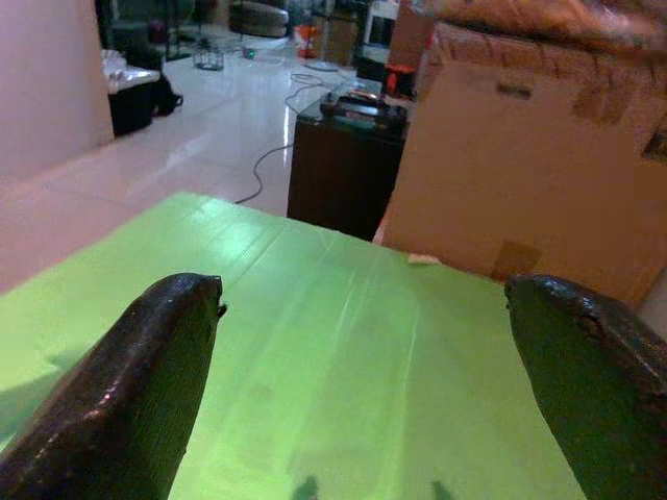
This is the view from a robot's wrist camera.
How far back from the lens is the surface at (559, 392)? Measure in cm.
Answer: 8.1
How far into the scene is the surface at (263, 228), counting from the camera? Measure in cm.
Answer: 52.0
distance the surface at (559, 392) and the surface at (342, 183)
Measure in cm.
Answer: 85.3
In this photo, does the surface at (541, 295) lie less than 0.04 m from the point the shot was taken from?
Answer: no
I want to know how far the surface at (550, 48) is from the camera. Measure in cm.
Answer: 39.3
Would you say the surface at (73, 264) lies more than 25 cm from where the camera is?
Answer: yes
